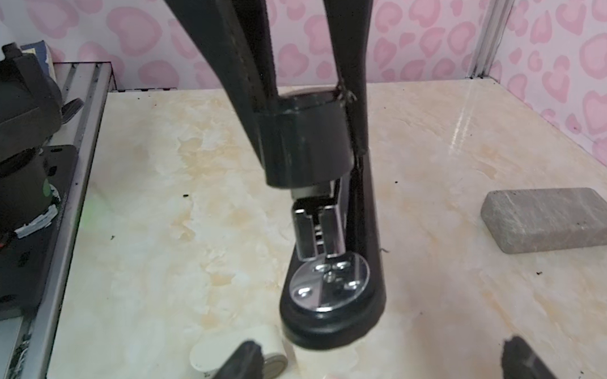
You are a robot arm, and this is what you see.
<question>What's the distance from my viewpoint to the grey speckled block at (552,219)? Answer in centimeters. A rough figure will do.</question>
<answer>~39 centimeters.</answer>
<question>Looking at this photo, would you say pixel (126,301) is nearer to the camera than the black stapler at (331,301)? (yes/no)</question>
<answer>No.</answer>
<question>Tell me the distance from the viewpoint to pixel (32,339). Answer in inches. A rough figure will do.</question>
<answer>~13 inches.</answer>
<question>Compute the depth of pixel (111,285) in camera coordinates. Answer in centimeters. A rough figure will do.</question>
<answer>~37 centimeters.</answer>
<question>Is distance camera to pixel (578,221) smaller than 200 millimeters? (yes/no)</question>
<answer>No.</answer>
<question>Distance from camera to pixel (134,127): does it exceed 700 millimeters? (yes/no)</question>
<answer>No.</answer>
